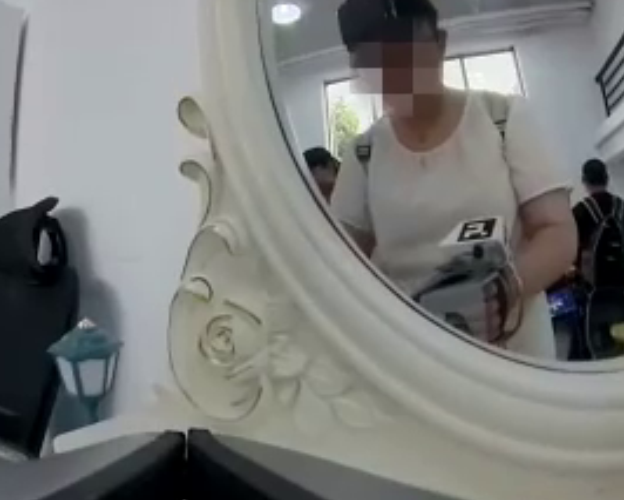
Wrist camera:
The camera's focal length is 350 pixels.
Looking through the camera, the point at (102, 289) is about 555 mm away.
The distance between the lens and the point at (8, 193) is 789 mm.
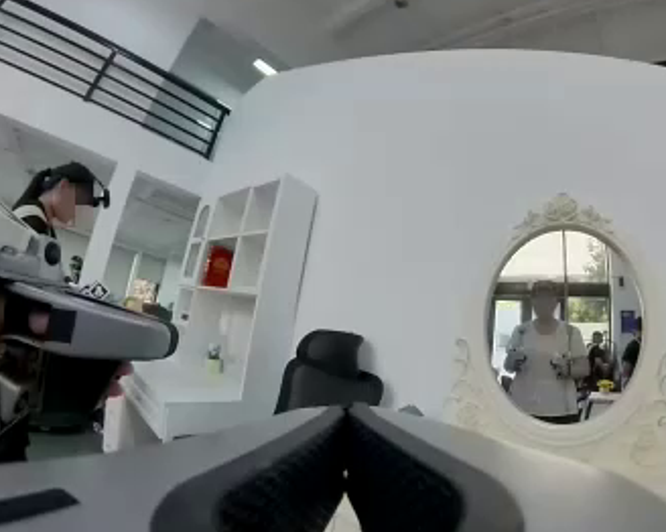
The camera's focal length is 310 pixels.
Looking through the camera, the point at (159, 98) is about 3129 mm away.
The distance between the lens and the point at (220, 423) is 1243 mm.
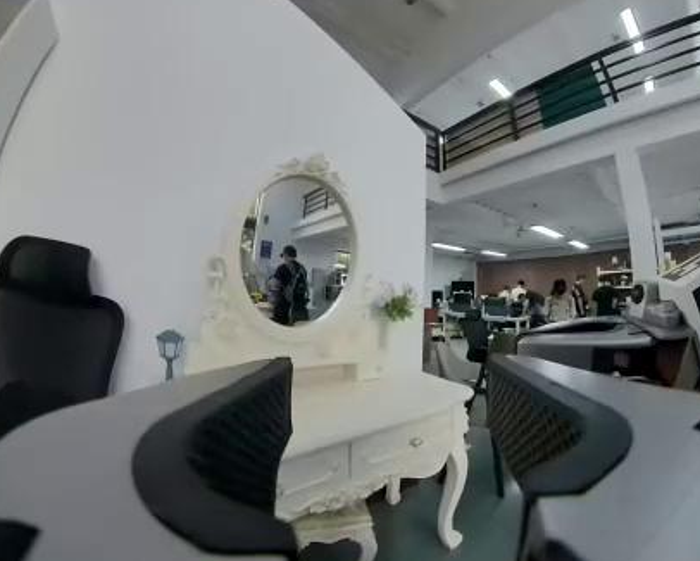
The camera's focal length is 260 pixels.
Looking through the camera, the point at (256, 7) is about 810 mm away.
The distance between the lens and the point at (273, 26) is 860 mm.
